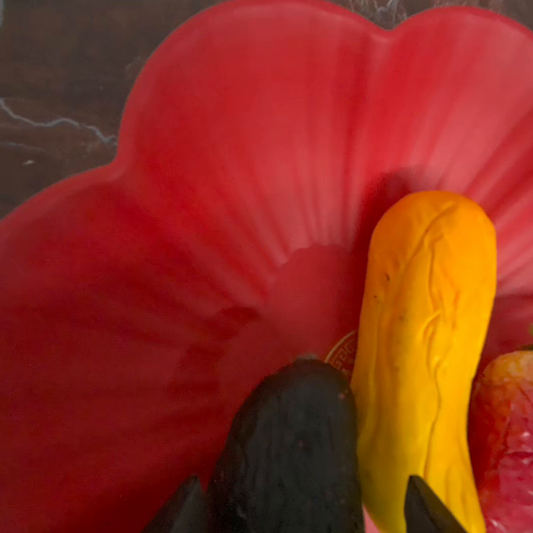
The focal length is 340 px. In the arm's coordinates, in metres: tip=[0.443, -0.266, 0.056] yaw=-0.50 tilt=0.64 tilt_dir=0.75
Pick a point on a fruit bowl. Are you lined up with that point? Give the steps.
Fruit bowl: at (82, 314)
Going straight down, the gripper lands at: (300, 499)
Error right in the picture ≈ -0.058 m
Error up in the picture ≈ 0.047 m
Picture right, in the arm's axes = (cos(yaw), sin(yaw)) = (cos(-0.50), sin(-0.50)) = (0.878, -0.479)
Picture up, in the arm's axes = (-sin(yaw), cos(yaw)) = (0.479, 0.878)
Move = error right × picture right + error up × picture up = -0.058 × (0.878, -0.479) + 0.047 × (0.479, 0.878) = (-0.028, 0.069) m
New position = tip + move = (0.443, -0.266) + (-0.028, 0.069) = (0.415, -0.197) m
Distance to move = √((-0.028)² + 0.069²) = 0.074 m
Lined up (within 0.02 m)? 0.074 ≥ 0.02, so no
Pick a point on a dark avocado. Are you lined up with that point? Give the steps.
Dark avocado: at (281, 473)
Going straight down, the gripper lands at: (300, 499)
Error right in the picture ≈ -0.005 m
Error up in the picture ≈ 0.007 m
Picture right, in the arm's axes = (cos(yaw), sin(yaw)) = (cos(-0.50), sin(-0.50)) = (0.878, -0.479)
Picture up, in the arm's axes = (-sin(yaw), cos(yaw)) = (0.479, 0.878)
Move = error right × picture right + error up × picture up = -0.005 × (0.878, -0.479) + 0.007 × (0.479, 0.878) = (-0.001, 0.009) m
New position = tip + move = (0.443, -0.266) + (-0.001, 0.009) = (0.442, -0.257) m
Distance to move = √((-0.001)² + 0.009²) = 0.009 m
Lined up (within 0.02 m)? 0.009 < 0.02, so yes
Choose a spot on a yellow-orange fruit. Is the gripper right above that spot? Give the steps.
Yellow-orange fruit: at (425, 341)
Going straight down, the gripper lands at: (300, 499)
Error right in the picture ≈ 0.041 m
Error up in the picture ≈ 0.040 m
Picture right, in the arm's axes = (cos(yaw), sin(yaw)) = (cos(-0.50), sin(-0.50)) = (0.878, -0.479)
Picture up, in the arm's axes = (-sin(yaw), cos(yaw)) = (0.479, 0.878)
Move = error right × picture right + error up × picture up = 0.041 × (0.878, -0.479) + 0.040 × (0.479, 0.878) = (0.055, 0.015) m
New position = tip + move = (0.443, -0.266) + (0.055, 0.015) = (0.498, -0.251) m
Distance to move = √(0.055² + 0.015²) = 0.057 m
Lined up (within 0.02 m)? 0.057 ≥ 0.02, so no
